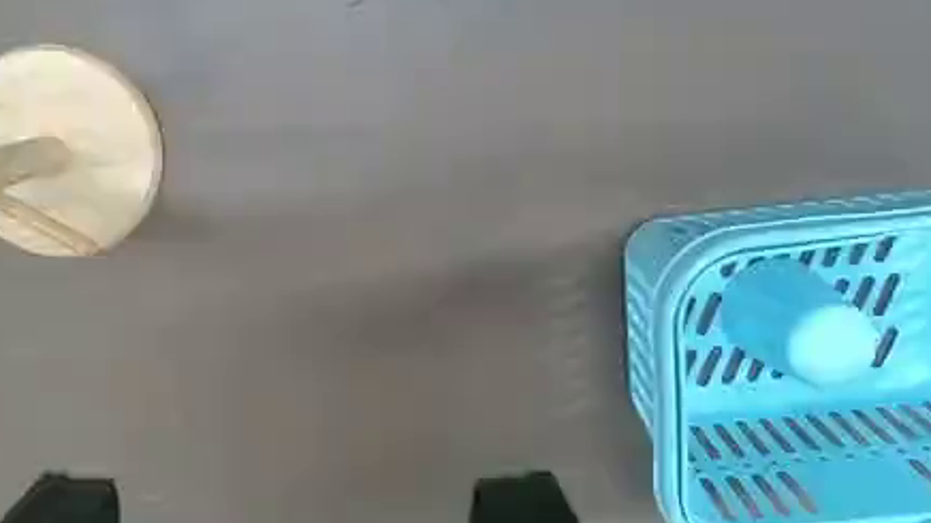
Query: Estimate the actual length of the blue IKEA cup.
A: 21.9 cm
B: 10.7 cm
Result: B
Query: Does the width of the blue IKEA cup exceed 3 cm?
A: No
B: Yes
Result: B
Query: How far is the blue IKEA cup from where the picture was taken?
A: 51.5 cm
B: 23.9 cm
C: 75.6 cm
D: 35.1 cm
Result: A
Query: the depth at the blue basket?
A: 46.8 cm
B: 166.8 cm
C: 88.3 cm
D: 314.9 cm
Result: A
